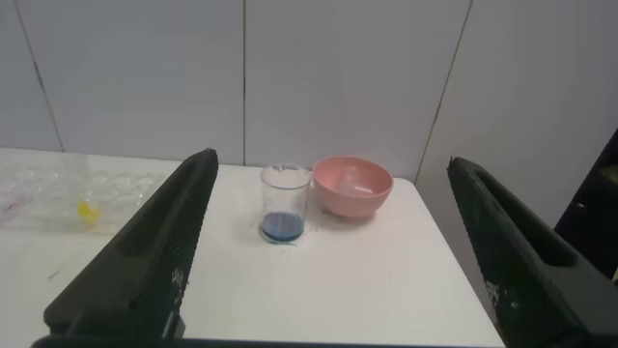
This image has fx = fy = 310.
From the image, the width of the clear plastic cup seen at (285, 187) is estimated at 6.9 centimeters.
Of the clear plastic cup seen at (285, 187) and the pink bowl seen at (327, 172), the clear plastic cup is taller.
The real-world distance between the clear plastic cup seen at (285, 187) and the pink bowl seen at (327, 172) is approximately 12.5 centimeters.
